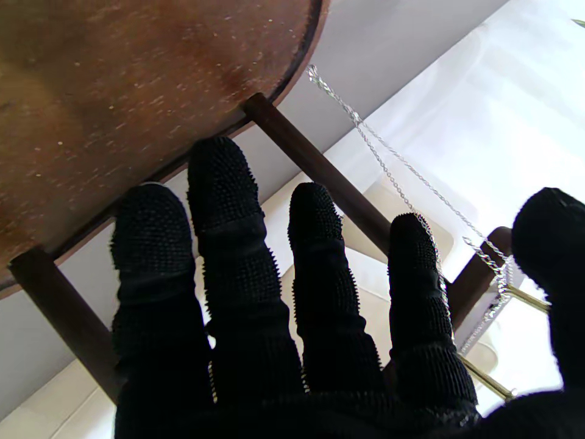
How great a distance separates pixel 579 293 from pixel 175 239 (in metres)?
0.087

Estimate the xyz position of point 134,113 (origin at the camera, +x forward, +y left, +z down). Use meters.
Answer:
(0.136, 0.061, -0.041)

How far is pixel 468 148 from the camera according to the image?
15.90 inches

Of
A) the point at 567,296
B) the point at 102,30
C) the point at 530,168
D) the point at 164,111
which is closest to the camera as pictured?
the point at 567,296

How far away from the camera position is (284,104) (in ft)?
0.753

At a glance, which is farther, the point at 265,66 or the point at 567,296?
the point at 265,66

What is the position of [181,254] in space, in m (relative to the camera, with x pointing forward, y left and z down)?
(0.085, 0.027, 0.009)

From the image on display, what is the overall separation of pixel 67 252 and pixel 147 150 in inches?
2.55

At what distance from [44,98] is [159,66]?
0.038 m

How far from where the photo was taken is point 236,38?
0.140 metres

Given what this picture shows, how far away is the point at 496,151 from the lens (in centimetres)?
40.1

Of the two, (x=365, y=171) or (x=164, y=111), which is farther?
(x=365, y=171)

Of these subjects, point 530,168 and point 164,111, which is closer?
point 164,111

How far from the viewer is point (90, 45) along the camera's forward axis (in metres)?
0.102

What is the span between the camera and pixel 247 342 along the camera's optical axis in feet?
0.281

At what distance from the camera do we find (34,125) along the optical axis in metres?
0.111

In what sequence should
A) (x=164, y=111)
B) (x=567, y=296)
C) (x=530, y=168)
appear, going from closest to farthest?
(x=567, y=296) < (x=164, y=111) < (x=530, y=168)

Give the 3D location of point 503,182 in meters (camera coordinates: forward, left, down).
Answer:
(0.386, -0.260, -0.046)

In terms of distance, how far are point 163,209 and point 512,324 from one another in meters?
0.377

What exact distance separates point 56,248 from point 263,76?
132mm

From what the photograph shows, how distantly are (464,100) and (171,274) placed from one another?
46.9 centimetres

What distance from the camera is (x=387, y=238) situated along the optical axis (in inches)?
6.79

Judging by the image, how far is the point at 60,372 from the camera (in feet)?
1.121
